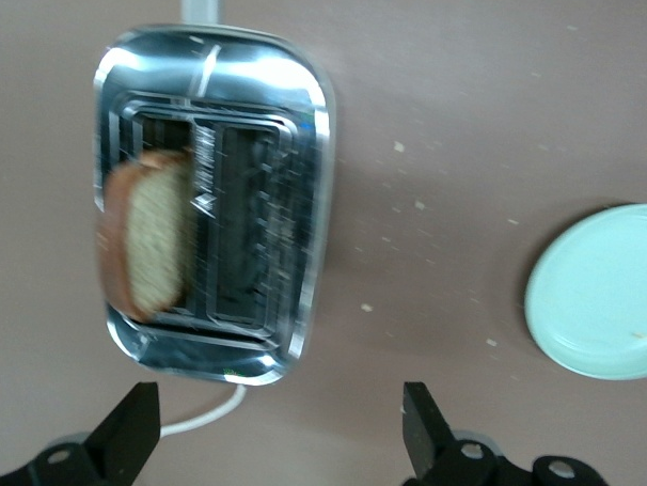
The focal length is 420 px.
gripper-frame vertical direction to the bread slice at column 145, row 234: up
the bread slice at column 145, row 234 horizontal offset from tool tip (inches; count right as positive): -4
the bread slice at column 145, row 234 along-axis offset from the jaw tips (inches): 4
